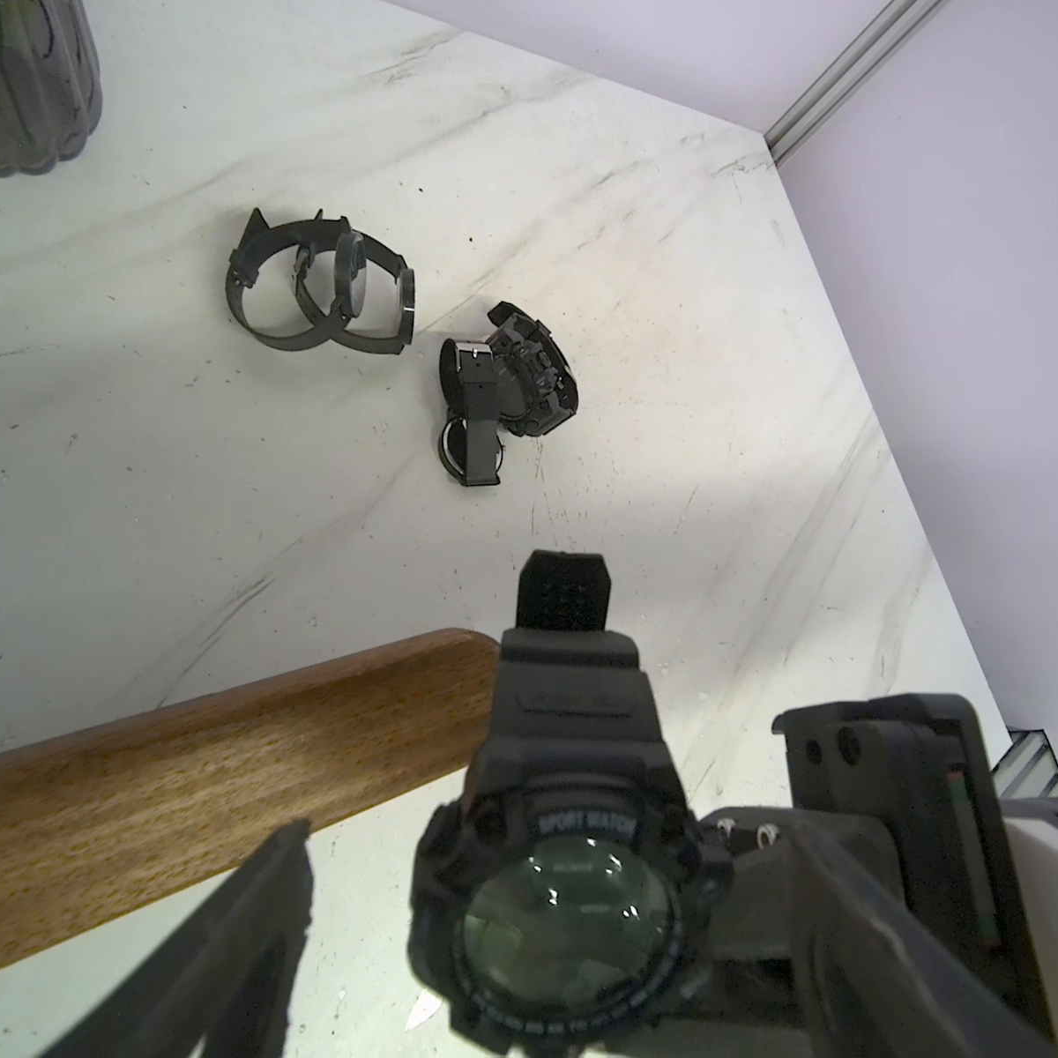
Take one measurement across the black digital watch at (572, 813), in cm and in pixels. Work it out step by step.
Physical span: about 4.9 cm
Edges: (466, 773), (731, 874)
Span in the image = sqrt((731 - 466)^2 + (874 - 773)^2) = 284 px
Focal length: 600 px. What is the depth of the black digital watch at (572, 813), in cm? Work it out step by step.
Distance from the camera = focal length * physical span / span in the image = 600 * 4.9 / 284 = 10.4 cm
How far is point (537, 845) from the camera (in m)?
0.093
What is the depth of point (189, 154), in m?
0.326
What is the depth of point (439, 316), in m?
0.386
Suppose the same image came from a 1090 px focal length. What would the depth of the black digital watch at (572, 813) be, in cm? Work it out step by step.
Distance from the camera = focal length * physical span / span in the image = 1090 * 4.9 / 284 = 18.8 cm
